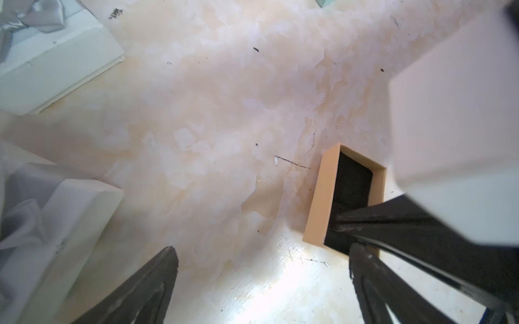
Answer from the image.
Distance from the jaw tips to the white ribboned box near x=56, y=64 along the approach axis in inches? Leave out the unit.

2.4

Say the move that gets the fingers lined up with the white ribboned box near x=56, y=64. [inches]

5.0 left; 3.3 up

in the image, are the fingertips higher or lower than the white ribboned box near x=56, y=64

lower

